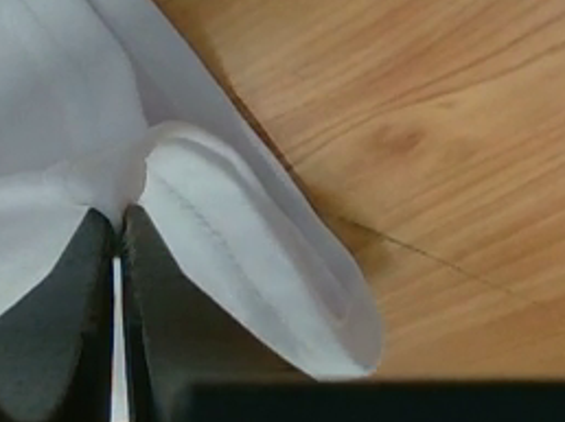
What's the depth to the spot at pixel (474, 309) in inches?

approximately 8.2 inches

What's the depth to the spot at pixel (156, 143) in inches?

approximately 6.8 inches

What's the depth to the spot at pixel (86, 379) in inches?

approximately 3.1 inches

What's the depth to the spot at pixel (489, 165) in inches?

approximately 7.3 inches

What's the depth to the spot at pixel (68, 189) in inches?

approximately 7.3 inches

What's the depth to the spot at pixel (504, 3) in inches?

approximately 6.5 inches

